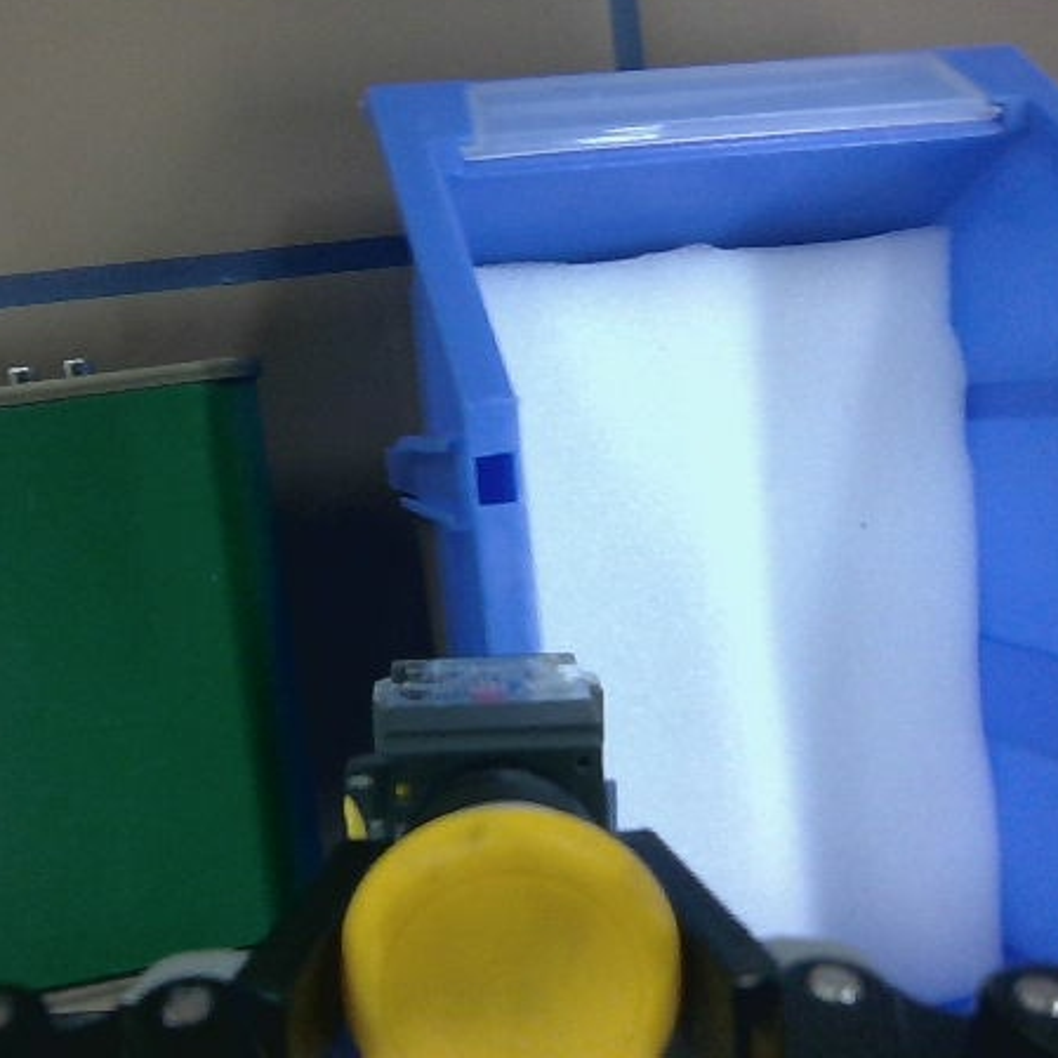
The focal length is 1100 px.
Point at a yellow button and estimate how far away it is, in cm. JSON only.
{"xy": [510, 929], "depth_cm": 12.4}
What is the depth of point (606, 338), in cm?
33.8
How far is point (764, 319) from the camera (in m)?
0.345
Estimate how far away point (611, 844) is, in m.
0.132
